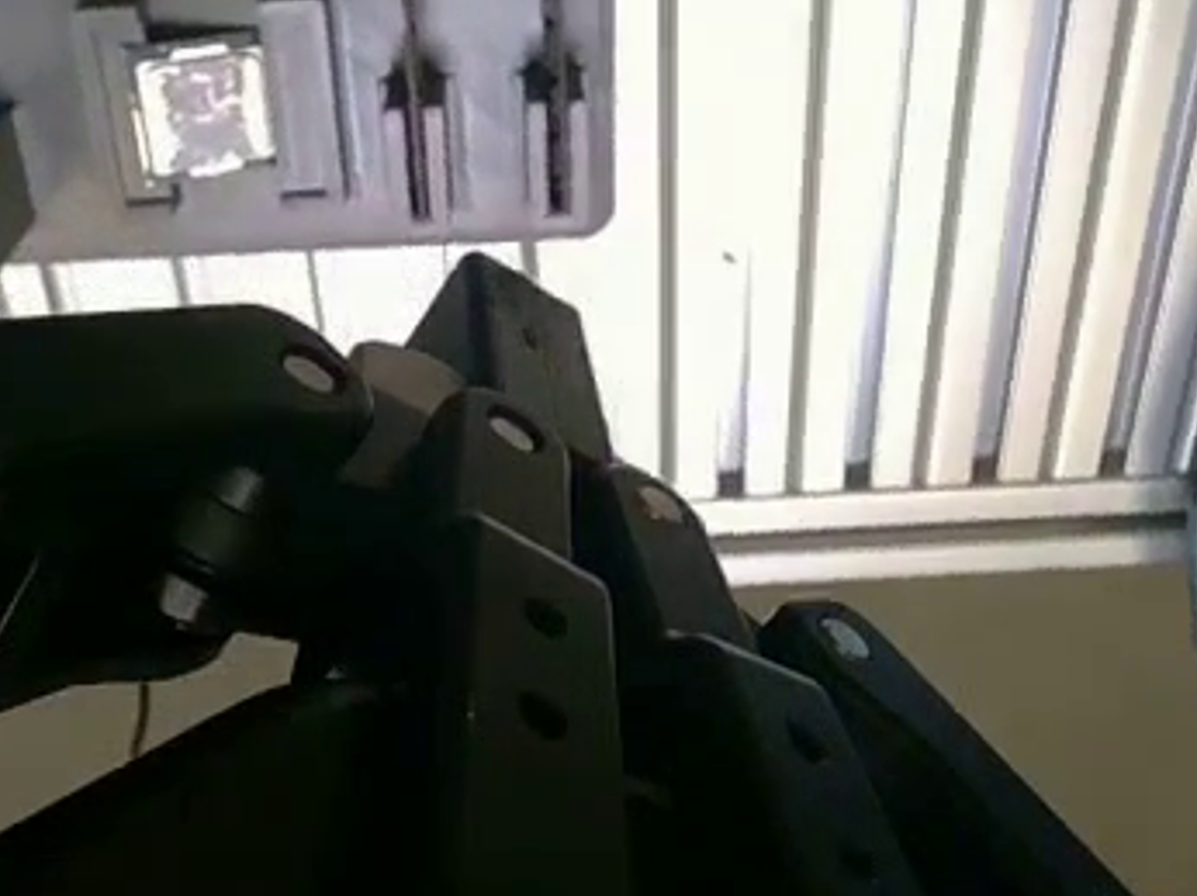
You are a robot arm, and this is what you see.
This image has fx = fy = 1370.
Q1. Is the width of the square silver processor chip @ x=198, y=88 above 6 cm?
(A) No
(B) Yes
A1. (A) No

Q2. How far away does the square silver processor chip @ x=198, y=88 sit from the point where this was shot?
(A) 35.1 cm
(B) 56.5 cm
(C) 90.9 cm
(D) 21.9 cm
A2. (A) 35.1 cm

